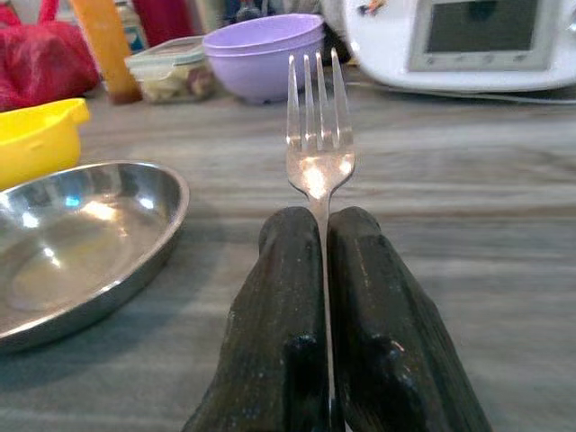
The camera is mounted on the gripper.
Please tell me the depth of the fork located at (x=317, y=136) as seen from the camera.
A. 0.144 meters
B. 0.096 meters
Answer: A
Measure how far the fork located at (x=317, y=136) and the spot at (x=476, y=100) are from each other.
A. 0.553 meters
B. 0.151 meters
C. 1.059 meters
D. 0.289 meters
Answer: D
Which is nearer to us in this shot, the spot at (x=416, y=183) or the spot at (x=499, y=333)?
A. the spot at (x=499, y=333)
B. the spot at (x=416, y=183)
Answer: A
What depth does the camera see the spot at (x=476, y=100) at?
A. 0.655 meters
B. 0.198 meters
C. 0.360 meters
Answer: C
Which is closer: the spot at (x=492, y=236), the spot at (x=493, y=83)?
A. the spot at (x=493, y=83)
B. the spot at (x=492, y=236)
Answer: B
